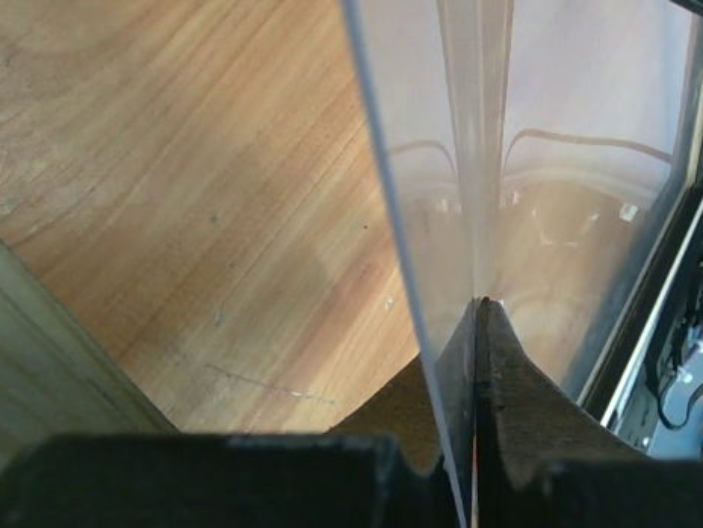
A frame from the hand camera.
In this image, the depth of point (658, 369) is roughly 44.1 cm.
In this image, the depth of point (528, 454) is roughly 6.8 cm.
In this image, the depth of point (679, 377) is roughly 52.3 cm.
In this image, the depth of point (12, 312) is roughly 10.6 cm.
